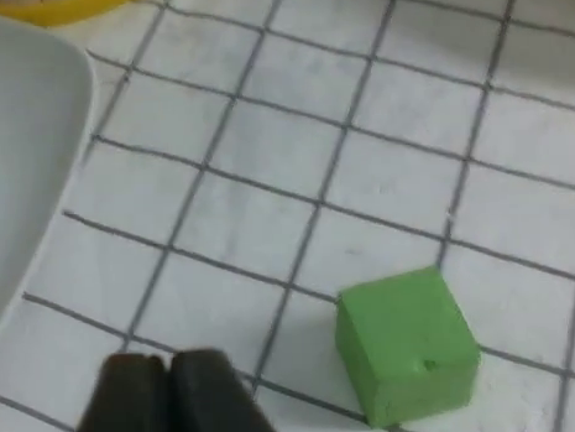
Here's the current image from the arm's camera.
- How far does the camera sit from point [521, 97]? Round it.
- 48 centimeters
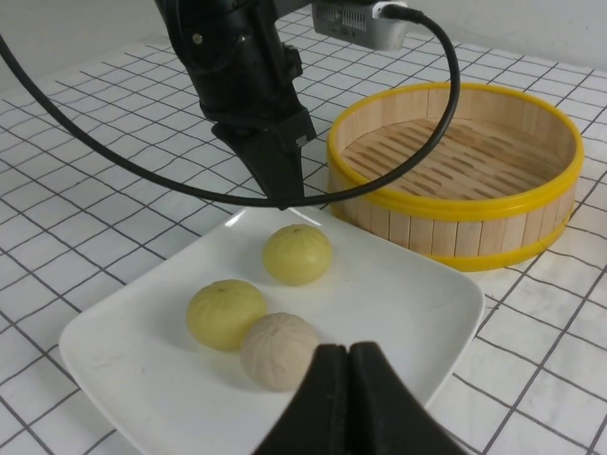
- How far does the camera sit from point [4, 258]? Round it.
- 54 centimeters
